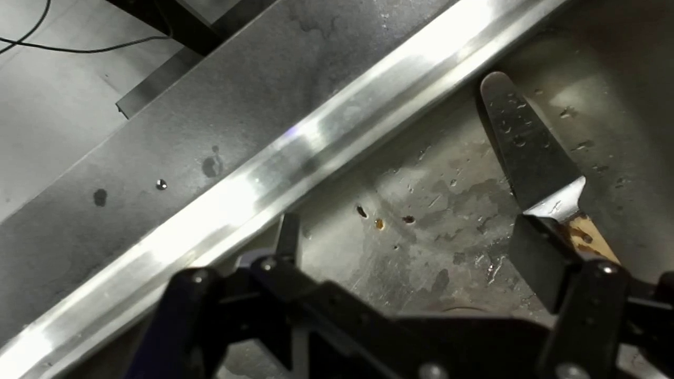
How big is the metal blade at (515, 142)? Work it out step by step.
Actual size ≈ 13.6 cm
Opposite edges: (481, 94), (570, 217)
Size in the image = √((570 - 481)² + (217 - 94)²) = 152 px
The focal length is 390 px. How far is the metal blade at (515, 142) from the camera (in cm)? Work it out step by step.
Distance from the camera = focal length × actual size / size in the image = 390 × 13.6 / 152 = 34.9 cm
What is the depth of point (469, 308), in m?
0.37
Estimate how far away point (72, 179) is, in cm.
21.7
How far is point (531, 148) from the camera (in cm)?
33.3
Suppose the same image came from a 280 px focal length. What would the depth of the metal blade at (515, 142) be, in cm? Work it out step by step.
Distance from the camera = focal length × actual size / size in the image = 280 × 13.6 / 152 = 25.1 cm
